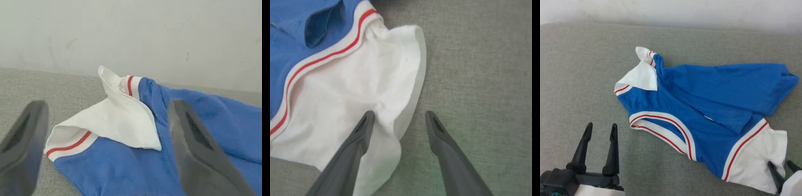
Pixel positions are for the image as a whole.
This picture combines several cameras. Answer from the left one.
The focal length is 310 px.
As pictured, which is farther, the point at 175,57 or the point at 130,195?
the point at 175,57

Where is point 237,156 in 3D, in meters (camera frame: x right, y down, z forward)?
(0.105, 0.058, 0.311)

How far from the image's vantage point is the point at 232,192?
0.233 ft

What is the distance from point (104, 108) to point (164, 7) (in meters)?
0.295

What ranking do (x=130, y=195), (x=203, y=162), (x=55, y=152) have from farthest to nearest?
1. (x=55, y=152)
2. (x=130, y=195)
3. (x=203, y=162)

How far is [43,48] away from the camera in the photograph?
0.589 m

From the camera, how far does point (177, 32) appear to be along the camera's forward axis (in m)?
0.577

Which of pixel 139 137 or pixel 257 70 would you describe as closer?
pixel 139 137

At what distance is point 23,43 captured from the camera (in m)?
0.582

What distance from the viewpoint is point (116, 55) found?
600mm

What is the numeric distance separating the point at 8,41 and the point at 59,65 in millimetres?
107

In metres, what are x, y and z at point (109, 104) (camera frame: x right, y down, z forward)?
(-0.024, 0.006, 0.340)

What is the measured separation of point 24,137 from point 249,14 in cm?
56.0

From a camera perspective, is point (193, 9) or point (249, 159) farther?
point (193, 9)

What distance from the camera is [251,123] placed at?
0.336 meters

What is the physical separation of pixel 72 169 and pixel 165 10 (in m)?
0.376

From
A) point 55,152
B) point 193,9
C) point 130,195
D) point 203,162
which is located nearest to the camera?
point 203,162

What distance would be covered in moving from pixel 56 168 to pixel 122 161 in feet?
0.196

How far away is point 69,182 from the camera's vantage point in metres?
0.272

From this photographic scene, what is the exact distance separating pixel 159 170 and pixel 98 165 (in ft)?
0.189

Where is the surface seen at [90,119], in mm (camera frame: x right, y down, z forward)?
(-41, 22, 309)

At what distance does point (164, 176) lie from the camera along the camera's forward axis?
0.283 meters

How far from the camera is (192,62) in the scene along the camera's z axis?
0.612m
